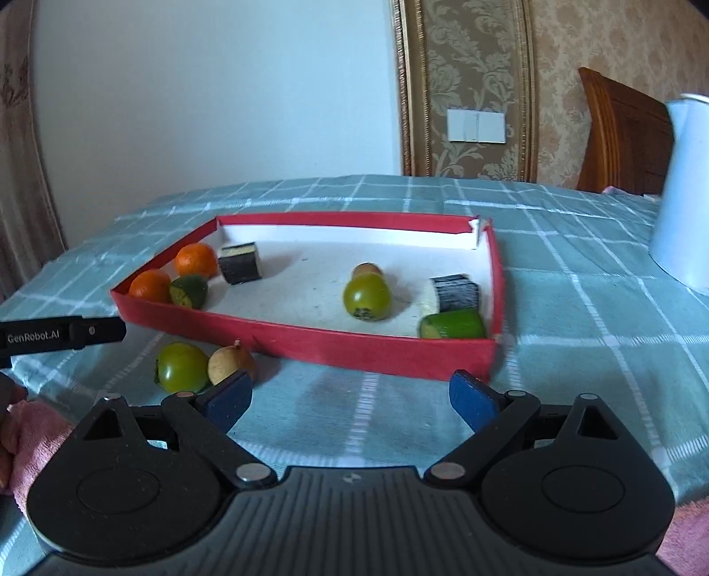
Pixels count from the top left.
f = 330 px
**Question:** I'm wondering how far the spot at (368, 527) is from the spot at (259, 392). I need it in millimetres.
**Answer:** That's roughly 158 millimetres.

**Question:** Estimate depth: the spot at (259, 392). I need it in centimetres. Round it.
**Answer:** 19 centimetres, roughly.

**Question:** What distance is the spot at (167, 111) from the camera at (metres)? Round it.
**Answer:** Roughly 0.75 metres from the viewpoint.

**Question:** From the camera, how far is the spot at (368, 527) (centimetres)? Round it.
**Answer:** The camera is 4 centimetres from the spot at (368, 527).

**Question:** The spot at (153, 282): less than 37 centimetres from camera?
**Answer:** Yes.

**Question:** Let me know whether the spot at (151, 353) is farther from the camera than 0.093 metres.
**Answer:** Yes.

